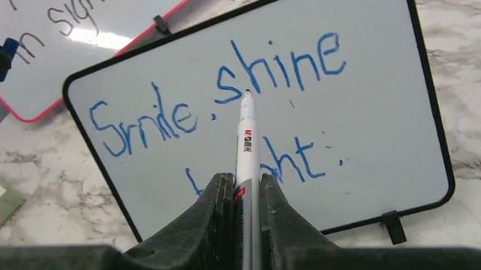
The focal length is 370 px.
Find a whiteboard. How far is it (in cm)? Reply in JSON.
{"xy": [320, 47], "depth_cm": 27.9}
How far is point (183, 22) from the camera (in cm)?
67.3
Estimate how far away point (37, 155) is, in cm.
58.6
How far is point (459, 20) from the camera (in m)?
0.461
